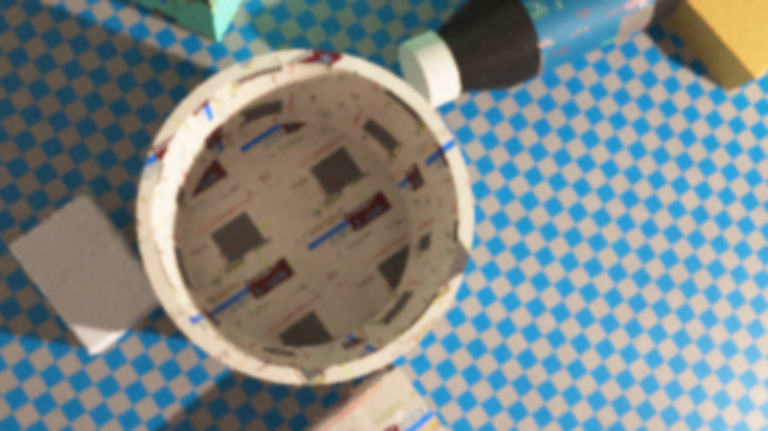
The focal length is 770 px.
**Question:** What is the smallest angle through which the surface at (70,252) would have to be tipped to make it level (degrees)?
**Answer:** about 0 deg

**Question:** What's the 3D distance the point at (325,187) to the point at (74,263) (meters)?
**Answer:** about 0.108m

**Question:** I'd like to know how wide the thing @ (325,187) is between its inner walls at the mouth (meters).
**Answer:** about 0.103m

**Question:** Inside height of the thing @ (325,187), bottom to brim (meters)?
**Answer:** about 0.074m

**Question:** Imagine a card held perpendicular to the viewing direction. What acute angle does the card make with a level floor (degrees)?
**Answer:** about 11 deg

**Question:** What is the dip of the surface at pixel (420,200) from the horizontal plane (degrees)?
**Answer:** about 87 deg

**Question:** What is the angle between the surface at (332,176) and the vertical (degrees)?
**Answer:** about 90 deg

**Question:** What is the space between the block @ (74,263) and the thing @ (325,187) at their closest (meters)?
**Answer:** about 0.007m

